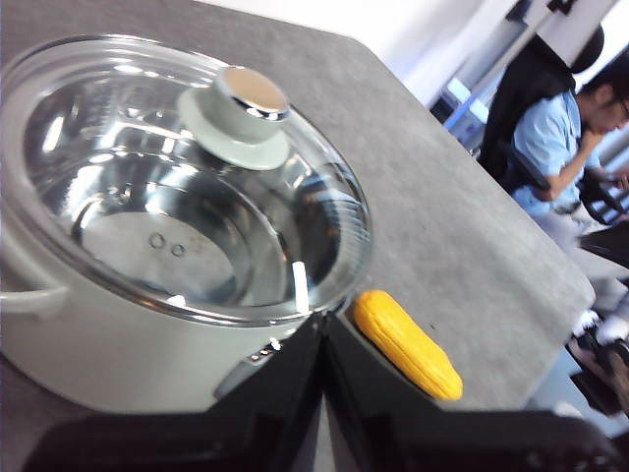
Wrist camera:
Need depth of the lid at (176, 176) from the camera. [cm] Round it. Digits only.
37
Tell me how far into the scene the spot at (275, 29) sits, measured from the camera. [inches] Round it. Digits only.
34
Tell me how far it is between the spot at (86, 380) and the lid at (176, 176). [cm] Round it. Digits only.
18
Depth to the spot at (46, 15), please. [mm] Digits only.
528
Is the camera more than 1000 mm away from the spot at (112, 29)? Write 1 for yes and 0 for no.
0
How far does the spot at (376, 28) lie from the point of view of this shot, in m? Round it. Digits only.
1.13
